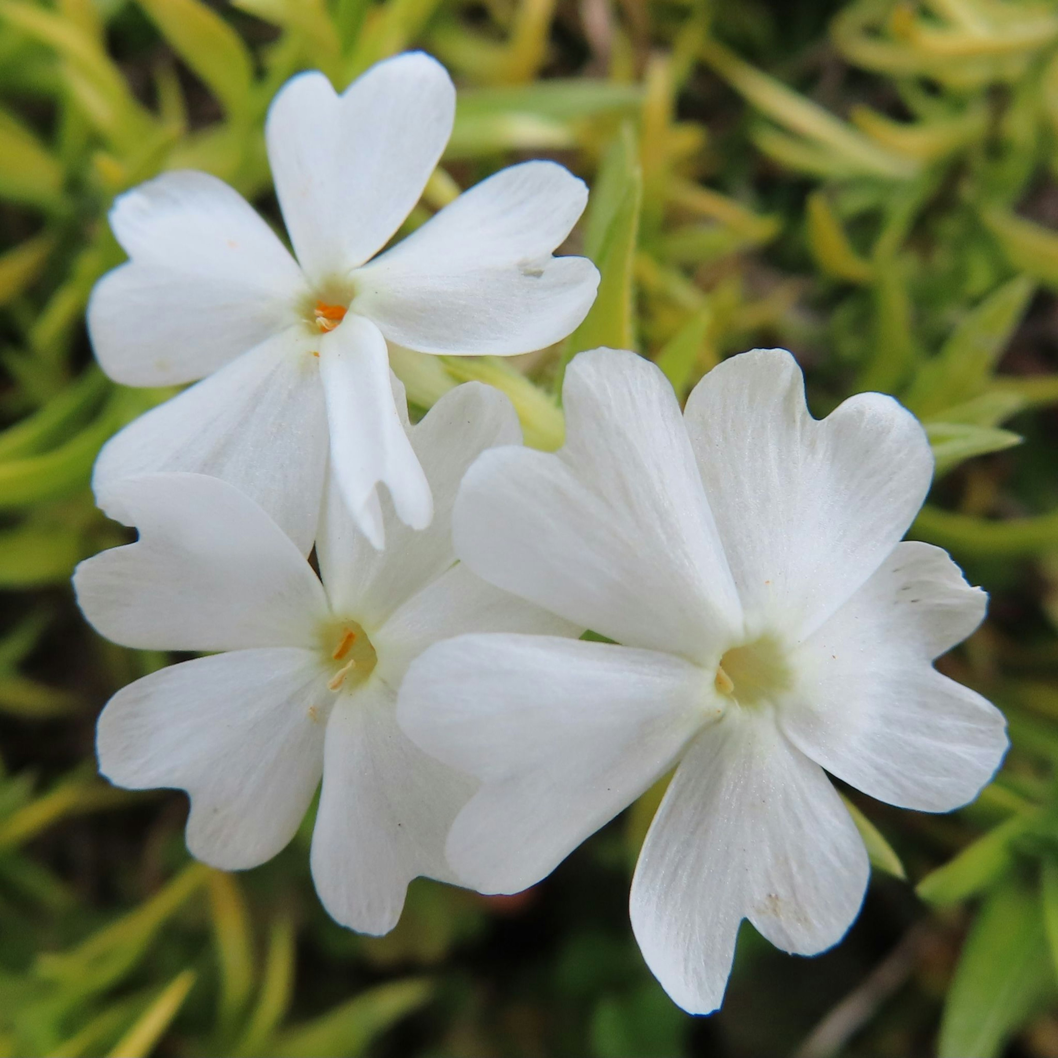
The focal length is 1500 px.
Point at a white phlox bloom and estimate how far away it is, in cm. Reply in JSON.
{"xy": [705, 656], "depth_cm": 4.4}
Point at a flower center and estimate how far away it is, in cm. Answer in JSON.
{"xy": [754, 672], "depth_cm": 4.6}
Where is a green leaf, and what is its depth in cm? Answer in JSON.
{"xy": [613, 250], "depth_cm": 5.2}
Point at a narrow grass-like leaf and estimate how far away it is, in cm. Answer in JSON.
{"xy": [976, 863], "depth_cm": 5.5}
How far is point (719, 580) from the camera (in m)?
0.044
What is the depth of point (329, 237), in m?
0.048
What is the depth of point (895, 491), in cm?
4.5
